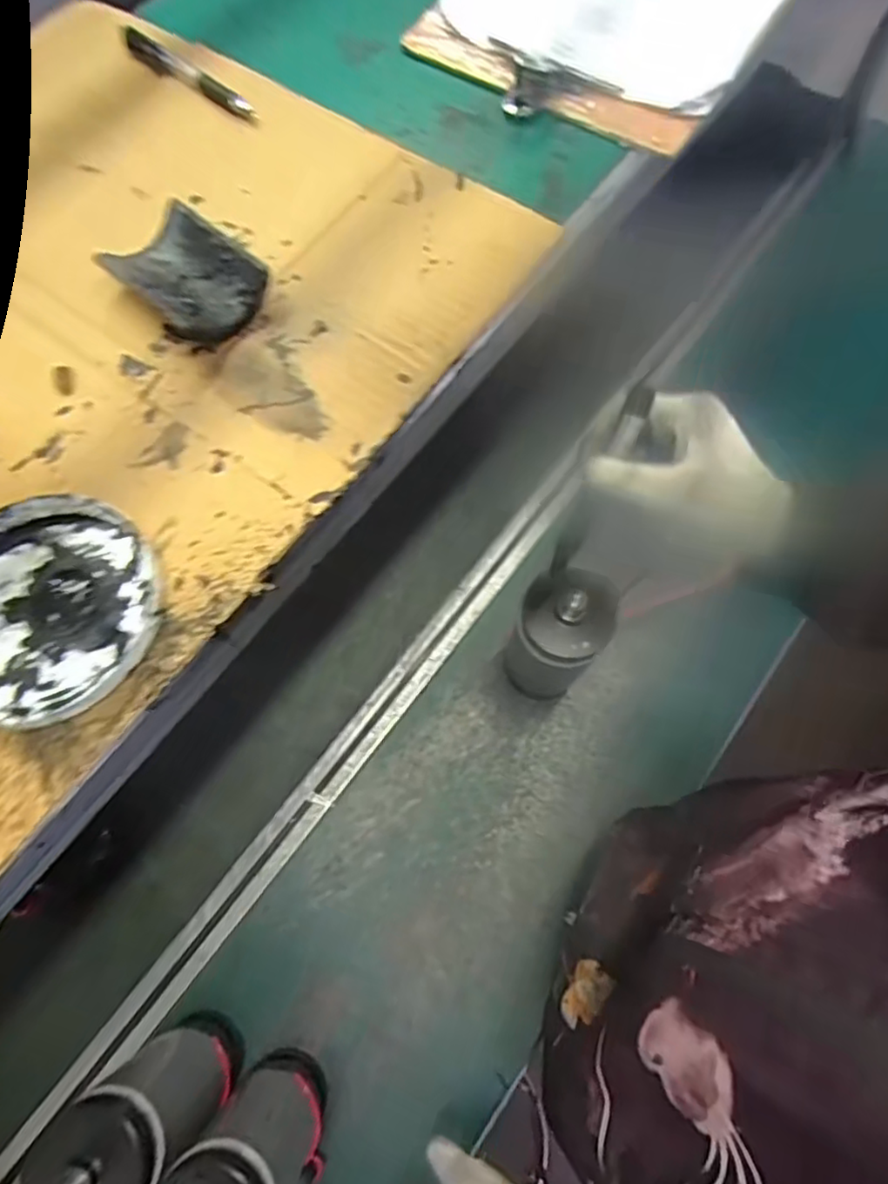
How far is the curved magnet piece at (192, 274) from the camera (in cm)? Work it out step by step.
Edges: (95, 256), (268, 282)
Actual size across the view ~ 10.9 cm
Size in the image = sqrt((268 - 95)**2 + (282 - 256)**2) = 175 px
Focal length ~ 630 px
Depth = focal length * actual size / size in the image = 630 * 10.9 / 175 = 39.2 cm
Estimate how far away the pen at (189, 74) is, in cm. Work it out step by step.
Edges: (123, 34), (256, 120)
Actual size across the view ~ 12.4 cm
Size in the image = sqrt((256 - 123)**2 + (120 - 34)**2) = 158 px
Depth = focal length * actual size / size in the image = 630 * 12.4 / 158 = 49.4 cm
